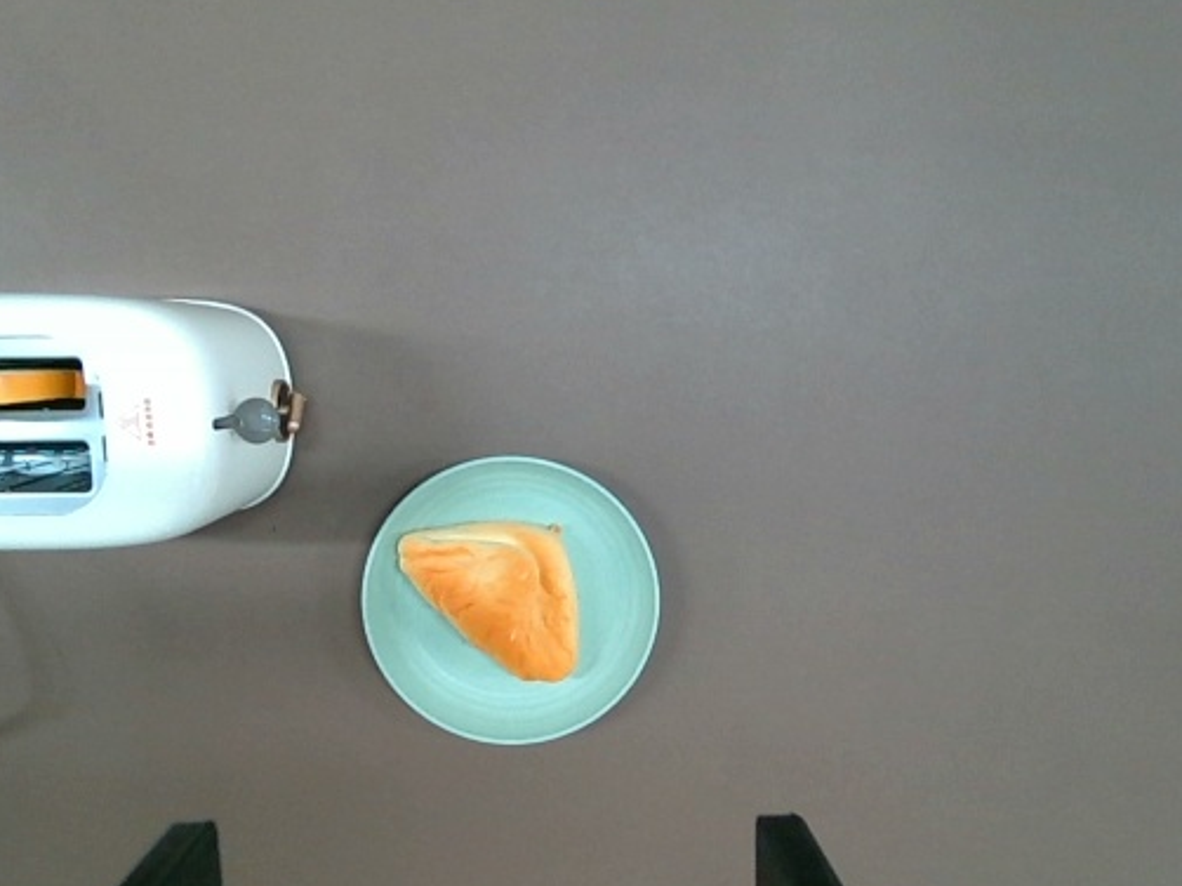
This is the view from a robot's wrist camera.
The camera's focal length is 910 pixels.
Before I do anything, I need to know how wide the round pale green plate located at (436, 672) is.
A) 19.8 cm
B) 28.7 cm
A) 19.8 cm
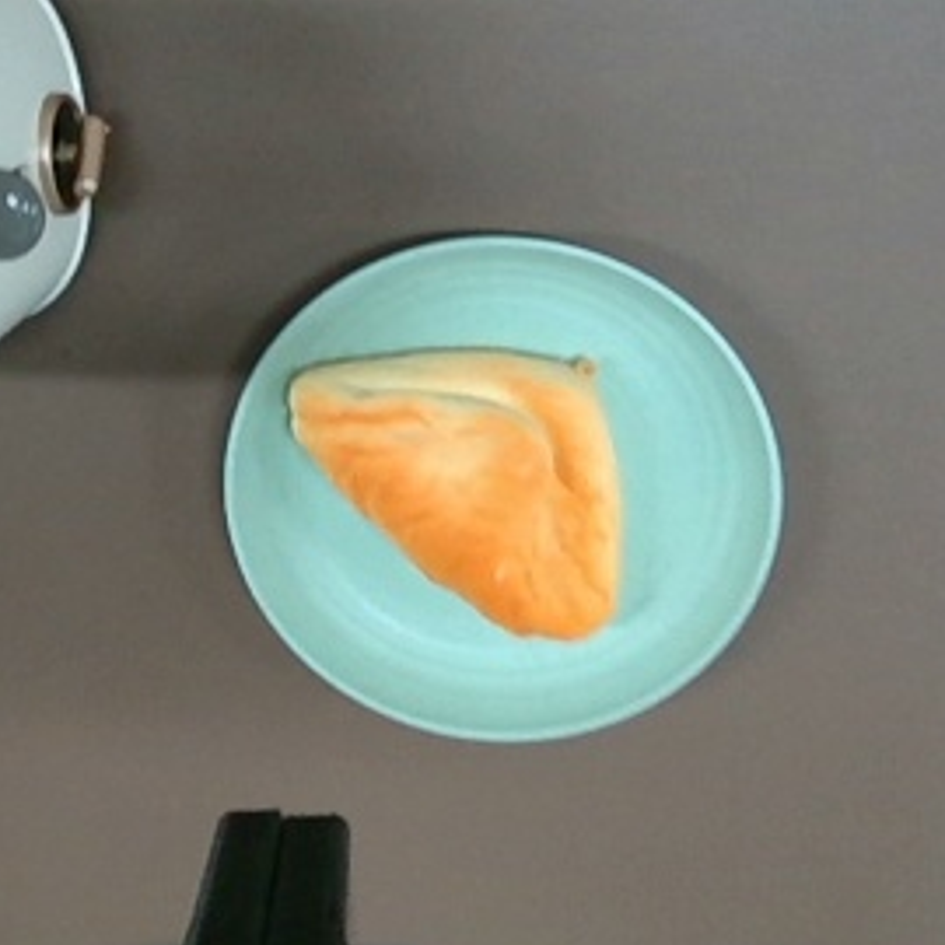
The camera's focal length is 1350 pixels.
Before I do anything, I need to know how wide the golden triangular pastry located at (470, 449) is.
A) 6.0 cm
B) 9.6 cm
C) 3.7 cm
B) 9.6 cm
